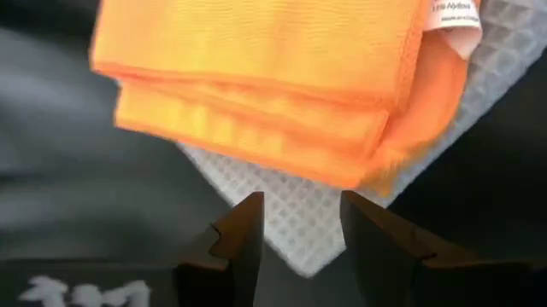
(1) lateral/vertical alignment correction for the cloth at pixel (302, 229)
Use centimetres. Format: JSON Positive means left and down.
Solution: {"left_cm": -0.5, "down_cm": 3.3}
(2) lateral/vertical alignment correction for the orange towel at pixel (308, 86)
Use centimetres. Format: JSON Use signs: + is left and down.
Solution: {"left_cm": -0.5, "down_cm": -4.1}
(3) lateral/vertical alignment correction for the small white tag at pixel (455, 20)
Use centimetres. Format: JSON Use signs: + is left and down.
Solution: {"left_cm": -5.1, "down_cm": -6.6}
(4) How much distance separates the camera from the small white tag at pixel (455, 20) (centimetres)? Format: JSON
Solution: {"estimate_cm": 9.3}
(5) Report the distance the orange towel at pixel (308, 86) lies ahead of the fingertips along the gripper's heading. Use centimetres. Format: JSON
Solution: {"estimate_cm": 3.0}
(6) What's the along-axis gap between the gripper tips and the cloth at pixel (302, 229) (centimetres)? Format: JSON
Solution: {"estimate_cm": 2.8}
